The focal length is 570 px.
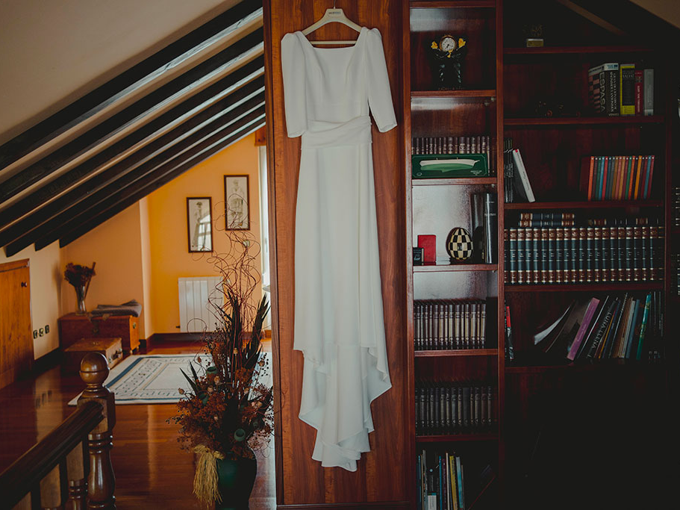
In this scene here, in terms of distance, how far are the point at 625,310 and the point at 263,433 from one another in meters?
1.92

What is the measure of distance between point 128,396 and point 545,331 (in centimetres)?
396

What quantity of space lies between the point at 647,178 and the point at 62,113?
314 cm

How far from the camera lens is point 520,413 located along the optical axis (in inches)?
117

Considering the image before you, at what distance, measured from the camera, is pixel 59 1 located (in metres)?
2.30

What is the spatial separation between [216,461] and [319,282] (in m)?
1.04

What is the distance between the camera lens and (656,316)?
9.14 ft

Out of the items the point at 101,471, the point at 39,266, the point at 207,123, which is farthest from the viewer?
the point at 39,266

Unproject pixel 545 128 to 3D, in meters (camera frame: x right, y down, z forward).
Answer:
(1.06, -0.65, 2.94)

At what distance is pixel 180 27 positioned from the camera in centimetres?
322

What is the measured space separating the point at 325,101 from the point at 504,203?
3.13 ft

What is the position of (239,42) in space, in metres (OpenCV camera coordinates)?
(-0.69, -1.48, 3.99)

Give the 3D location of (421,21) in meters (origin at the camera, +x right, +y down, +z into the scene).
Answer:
(0.39, -1.12, 2.74)

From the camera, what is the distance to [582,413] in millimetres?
2727

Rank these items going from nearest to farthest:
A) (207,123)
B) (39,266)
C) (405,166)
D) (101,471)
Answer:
(101,471) < (405,166) < (207,123) < (39,266)

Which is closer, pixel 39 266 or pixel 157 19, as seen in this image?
pixel 157 19

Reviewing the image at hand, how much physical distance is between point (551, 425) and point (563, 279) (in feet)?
2.27

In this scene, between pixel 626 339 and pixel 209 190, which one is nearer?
pixel 626 339

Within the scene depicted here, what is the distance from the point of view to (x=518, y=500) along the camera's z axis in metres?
2.83

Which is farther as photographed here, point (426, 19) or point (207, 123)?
point (207, 123)

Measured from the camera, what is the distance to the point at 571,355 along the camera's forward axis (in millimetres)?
2806

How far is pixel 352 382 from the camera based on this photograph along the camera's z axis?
261cm

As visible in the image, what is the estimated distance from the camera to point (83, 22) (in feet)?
8.41
